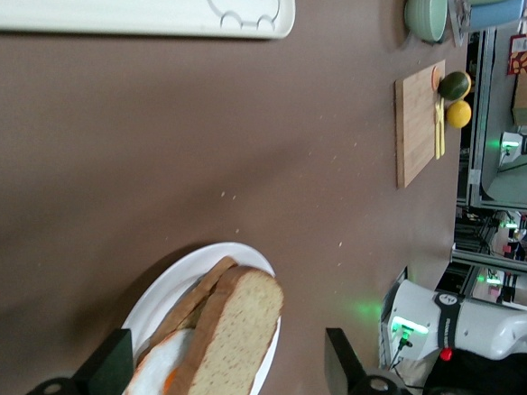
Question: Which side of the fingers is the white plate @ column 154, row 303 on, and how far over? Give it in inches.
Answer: left: 3

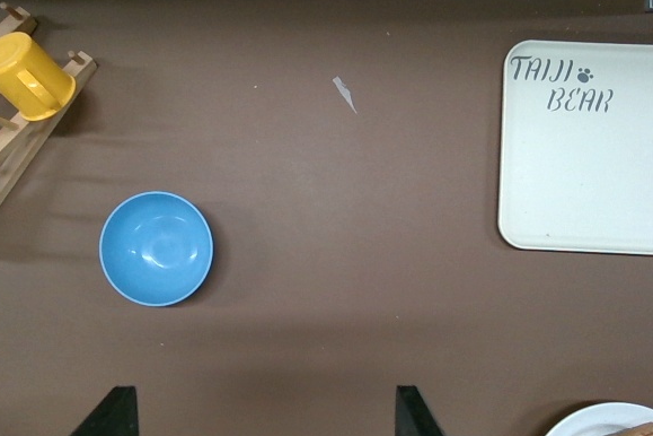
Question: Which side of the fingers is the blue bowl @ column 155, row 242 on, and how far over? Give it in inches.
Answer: left: 7

